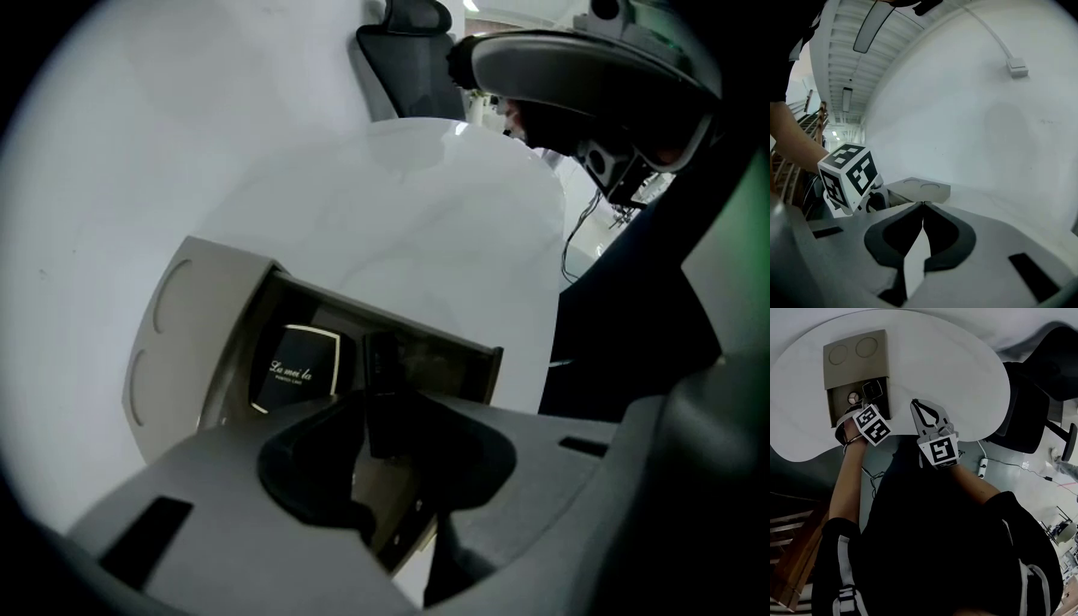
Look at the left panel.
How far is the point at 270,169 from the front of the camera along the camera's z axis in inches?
10.36

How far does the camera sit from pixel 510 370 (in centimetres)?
11.7

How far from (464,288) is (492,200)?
134 mm

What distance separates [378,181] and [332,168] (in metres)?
0.087

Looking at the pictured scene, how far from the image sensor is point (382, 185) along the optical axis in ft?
0.663

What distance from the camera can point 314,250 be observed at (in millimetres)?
173

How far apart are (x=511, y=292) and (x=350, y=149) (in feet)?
1.068

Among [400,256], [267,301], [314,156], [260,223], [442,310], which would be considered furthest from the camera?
[314,156]

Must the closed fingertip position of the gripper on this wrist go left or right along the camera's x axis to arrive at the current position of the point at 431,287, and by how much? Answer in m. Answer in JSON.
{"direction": "right", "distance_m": 0.031}

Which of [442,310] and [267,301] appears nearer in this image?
[267,301]

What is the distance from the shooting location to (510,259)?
0.150 meters

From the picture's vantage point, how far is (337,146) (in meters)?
0.263

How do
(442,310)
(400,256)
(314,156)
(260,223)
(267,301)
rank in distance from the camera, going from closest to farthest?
(267,301)
(442,310)
(400,256)
(260,223)
(314,156)

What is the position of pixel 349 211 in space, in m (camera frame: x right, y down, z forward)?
(-0.040, -0.103, 0.188)

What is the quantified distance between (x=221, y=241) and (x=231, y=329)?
20.9cm

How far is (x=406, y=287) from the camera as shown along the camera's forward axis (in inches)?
5.83

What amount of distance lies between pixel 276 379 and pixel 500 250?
8.50 inches

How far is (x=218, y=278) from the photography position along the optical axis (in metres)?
0.111

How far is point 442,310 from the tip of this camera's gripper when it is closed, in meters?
0.067

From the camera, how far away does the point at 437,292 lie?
0.144 meters

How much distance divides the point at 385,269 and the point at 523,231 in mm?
158

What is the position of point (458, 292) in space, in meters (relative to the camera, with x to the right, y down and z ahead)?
(0.060, -0.009, 0.143)

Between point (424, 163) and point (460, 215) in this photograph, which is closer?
point (460, 215)

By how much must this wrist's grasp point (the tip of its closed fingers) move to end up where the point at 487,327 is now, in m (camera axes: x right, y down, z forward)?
(0.074, -0.035, 0.021)

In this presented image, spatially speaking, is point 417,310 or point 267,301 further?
point 417,310

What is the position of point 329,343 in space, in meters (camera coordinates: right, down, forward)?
(-0.035, 0.026, 0.112)
